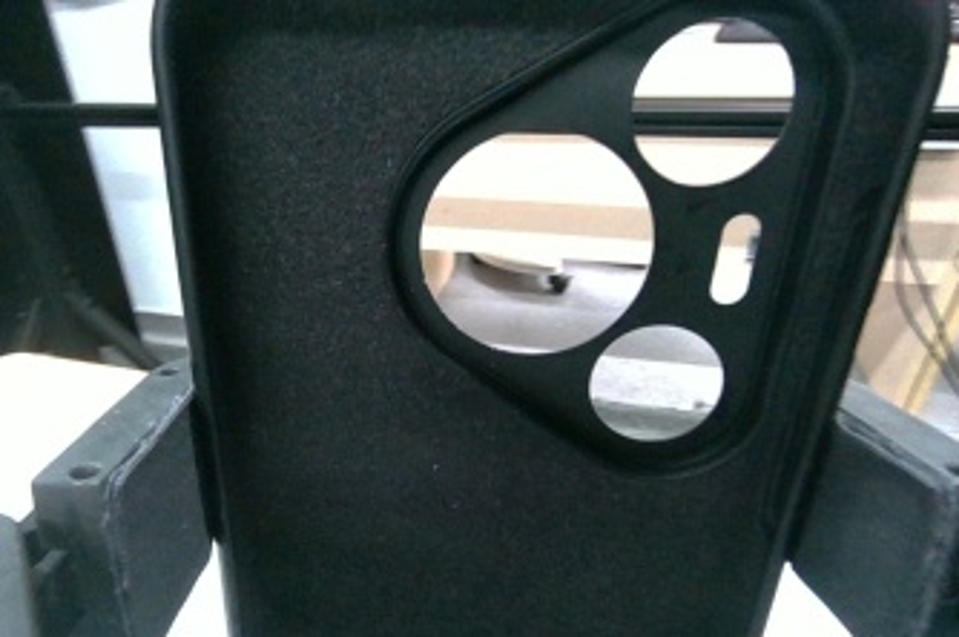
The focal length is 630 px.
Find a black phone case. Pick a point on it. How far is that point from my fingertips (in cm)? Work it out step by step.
Where the fingertips would meet: pixel (475, 391), depth ≈ 11.2 cm
Black phone case: pixel (472, 543), depth ≈ 8.5 cm
Forward = object depth - fingertip depth = 8.5 - 11.2 = -2.7 cm
Right of the fingertips ≈ -0.2 cm
Down from the fingertips ≈ 1.9 cm
Distance = √(forward² + right² + down²) = √((-2.7)² + (-0.2)² + 1.9²) = 3.3 cm
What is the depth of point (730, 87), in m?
1.08
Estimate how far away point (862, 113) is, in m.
0.06
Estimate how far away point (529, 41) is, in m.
0.06
